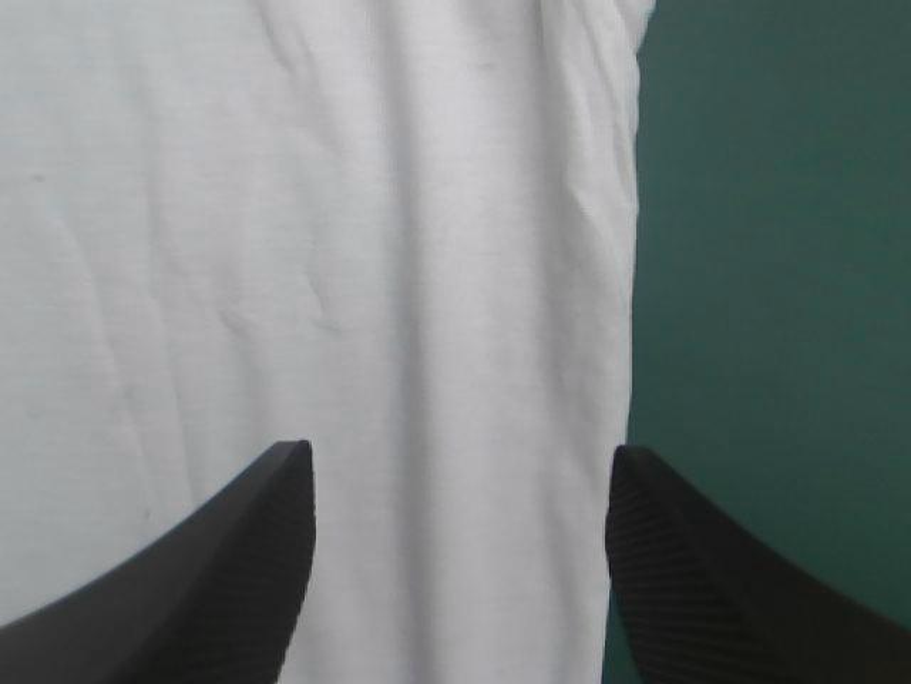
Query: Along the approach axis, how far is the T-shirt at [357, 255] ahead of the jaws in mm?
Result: 100
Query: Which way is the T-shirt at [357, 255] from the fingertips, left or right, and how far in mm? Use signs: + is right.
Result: -30
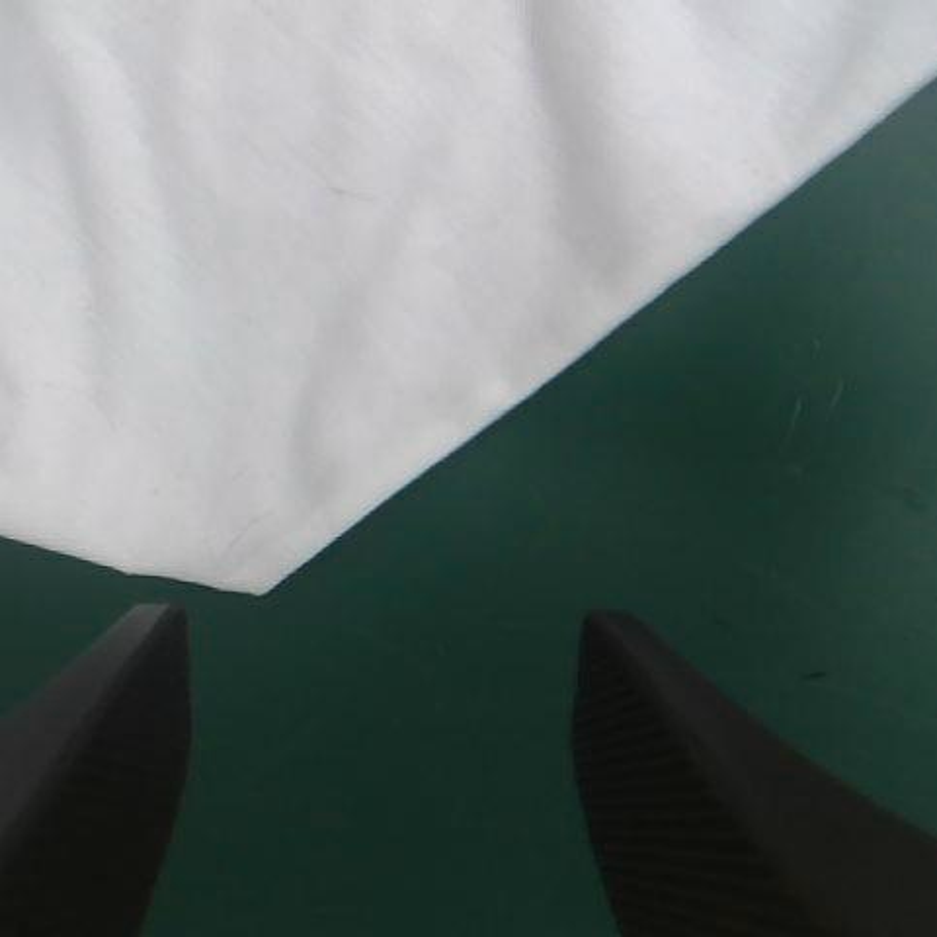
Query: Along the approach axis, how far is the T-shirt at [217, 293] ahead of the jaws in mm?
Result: 109
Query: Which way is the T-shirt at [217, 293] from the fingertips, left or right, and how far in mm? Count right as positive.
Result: -36
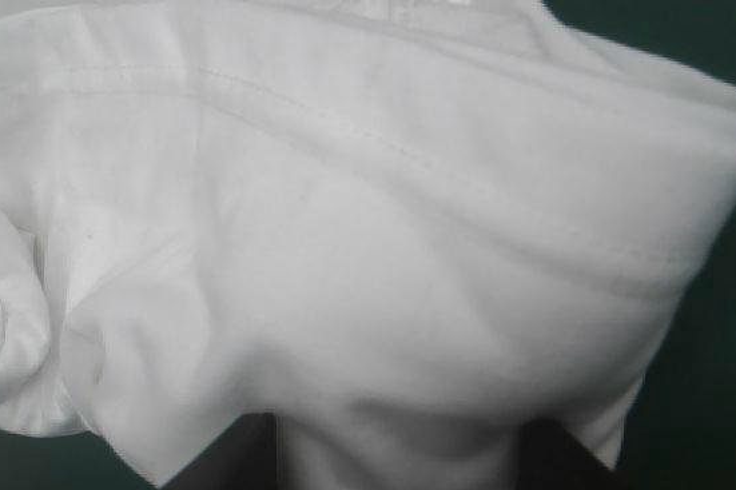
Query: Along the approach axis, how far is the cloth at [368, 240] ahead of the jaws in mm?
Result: 14
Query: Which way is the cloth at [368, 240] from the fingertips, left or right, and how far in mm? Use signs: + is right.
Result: -6
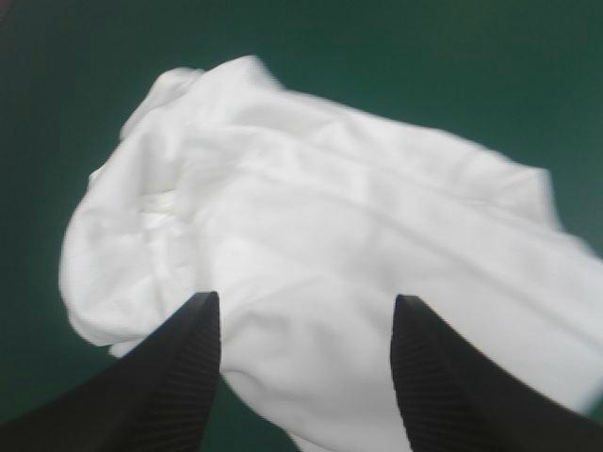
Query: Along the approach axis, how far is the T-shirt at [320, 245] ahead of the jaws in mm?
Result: 125
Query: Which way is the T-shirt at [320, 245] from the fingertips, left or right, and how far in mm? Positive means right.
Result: +9
